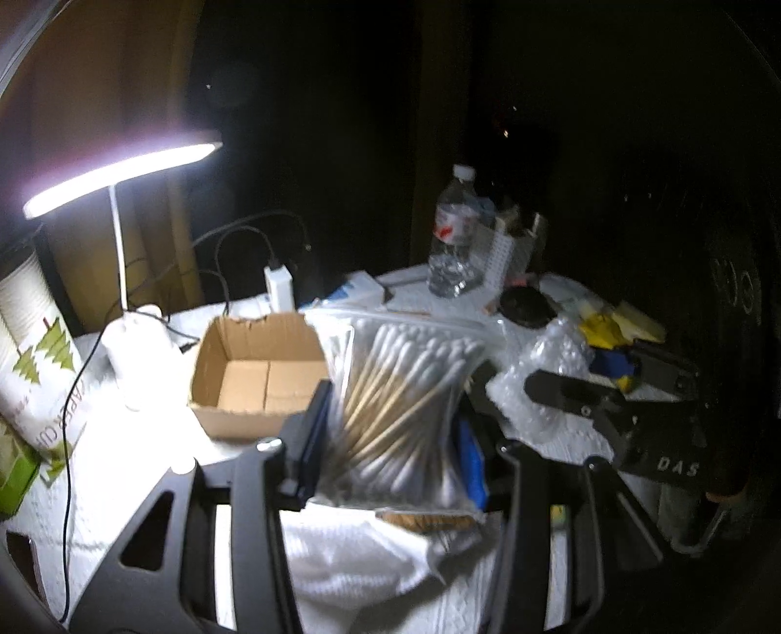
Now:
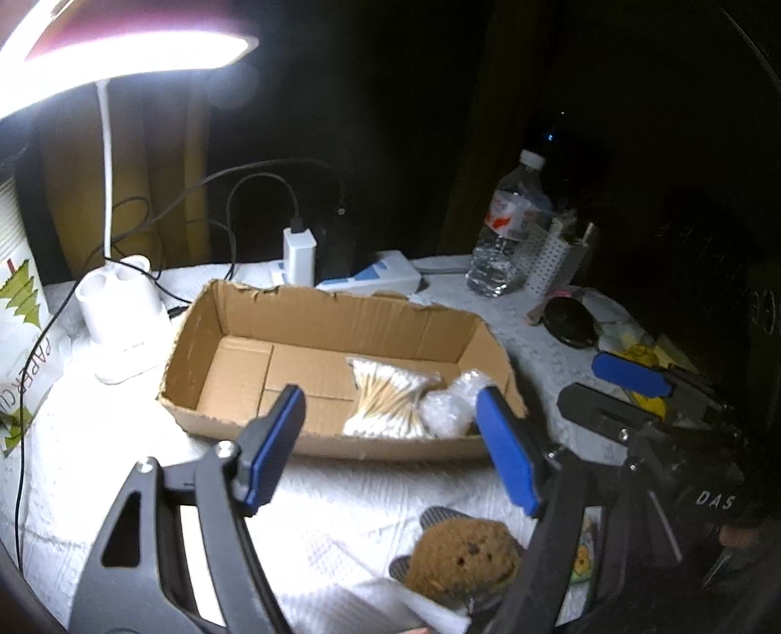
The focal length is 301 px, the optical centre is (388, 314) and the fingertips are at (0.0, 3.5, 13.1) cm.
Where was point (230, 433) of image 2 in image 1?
[245, 427]
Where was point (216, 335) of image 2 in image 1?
[223, 359]
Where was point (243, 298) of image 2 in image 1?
[240, 328]
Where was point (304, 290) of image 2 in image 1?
[287, 315]
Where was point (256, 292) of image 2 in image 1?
[250, 322]
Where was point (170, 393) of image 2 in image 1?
[196, 399]
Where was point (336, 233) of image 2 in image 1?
[307, 266]
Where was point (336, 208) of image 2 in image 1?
[304, 245]
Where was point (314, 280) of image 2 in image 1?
[294, 305]
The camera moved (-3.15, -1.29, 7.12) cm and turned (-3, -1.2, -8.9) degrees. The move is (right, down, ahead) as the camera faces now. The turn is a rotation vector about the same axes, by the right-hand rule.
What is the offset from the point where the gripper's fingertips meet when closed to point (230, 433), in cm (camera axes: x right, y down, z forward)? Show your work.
In image 1: (245, 427)
Lens distortion: too large to triangulate
Estimated depth ~ 17.0 cm
Right of the camera ~ -10.6 cm
Down from the camera ~ 8.0 cm
Offset = (right, down, depth) - fingertips = (-10.6, 8.0, 17.0) - (0.0, 3.5, 13.1) = (-10.6, 4.5, 3.9) cm
Would closing now pinch that exact spot? no
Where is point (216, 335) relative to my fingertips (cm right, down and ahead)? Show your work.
In image 1: (223, 359)
Lens distortion: large, but it has little effect on this depth
With the camera's turn undone = (223, 359) rotated by (3, 1.2, 8.9) degrees = (228, 318)
Parallax in y = 318 - 335 = -17 px
Pixels from centre = 318 - 314 = 4 px
Depth = (focal length * move down - pixels from centre * move ahead) / parallax = (301 * (-1.29) - 4 * 7.12) / (-17) = (-388.29 - 28.48) / (-17) = -416.77 / (-17) = 24.5 cm
Right of the camera ~ -15.9 cm
Down from the camera ~ 1.9 cm
Offset = (right, down, depth) - fingertips = (-15.9, 1.9, 24.5) - (0.0, 3.5, 13.1) = (-15.9, -1.6, 11.4) cm
Would closing now pinch that exact spot? no
